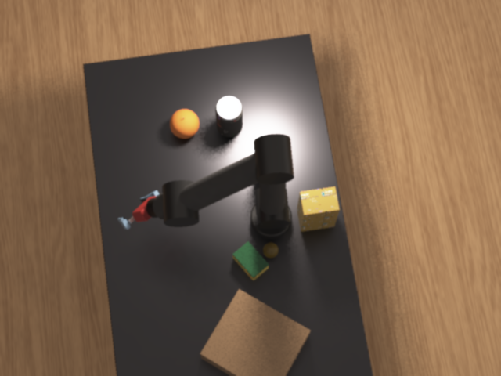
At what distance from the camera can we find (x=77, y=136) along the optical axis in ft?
11.787

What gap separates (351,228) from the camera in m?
3.494

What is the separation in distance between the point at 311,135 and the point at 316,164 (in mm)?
88

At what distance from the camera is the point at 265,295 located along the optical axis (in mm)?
2769

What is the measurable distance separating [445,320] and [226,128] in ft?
3.616

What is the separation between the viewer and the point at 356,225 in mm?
3497

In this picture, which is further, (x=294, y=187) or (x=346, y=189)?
(x=346, y=189)

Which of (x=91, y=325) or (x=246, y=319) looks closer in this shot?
(x=246, y=319)

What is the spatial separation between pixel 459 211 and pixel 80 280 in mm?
1337

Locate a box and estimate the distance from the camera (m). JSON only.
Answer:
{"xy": [254, 340], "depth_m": 2.652}

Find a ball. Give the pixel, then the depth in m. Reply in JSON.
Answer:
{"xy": [270, 250], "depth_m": 2.765}

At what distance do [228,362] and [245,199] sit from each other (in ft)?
1.575

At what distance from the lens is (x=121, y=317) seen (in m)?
2.749

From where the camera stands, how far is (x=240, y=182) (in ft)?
7.799

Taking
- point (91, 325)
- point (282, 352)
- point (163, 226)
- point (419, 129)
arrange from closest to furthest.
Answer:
1. point (282, 352)
2. point (163, 226)
3. point (91, 325)
4. point (419, 129)

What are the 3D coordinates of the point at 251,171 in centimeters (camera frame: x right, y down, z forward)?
(0.3, -3.8, 235.0)

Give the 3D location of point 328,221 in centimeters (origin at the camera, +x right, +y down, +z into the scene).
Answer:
(21.4, 9.1, 276.4)

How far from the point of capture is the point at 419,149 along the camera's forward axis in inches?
141.15

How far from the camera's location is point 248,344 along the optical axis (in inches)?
104.27
